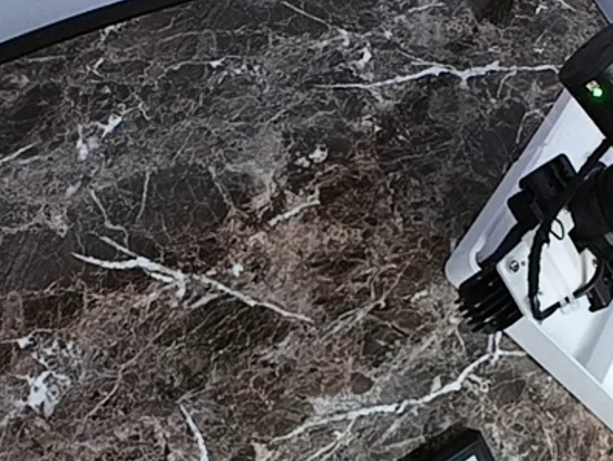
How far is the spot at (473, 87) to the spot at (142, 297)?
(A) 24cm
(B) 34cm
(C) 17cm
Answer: B
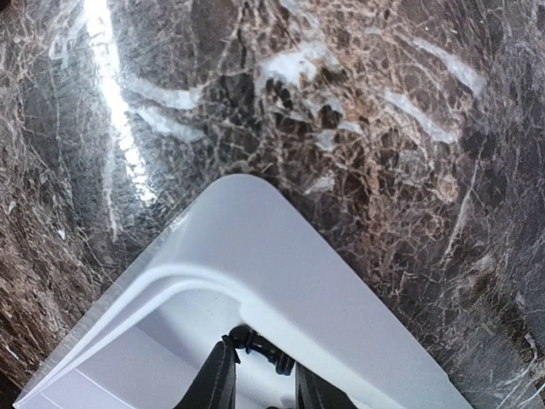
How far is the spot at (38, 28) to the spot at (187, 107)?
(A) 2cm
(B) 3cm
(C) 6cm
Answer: C
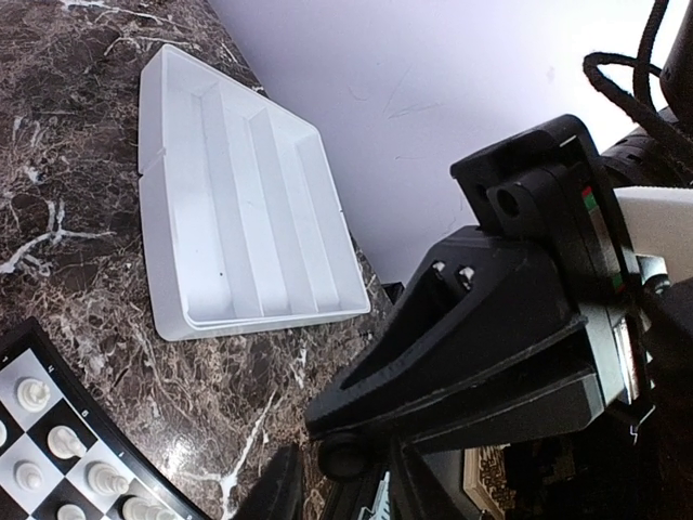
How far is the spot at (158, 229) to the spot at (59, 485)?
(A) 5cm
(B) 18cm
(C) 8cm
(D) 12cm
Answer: B
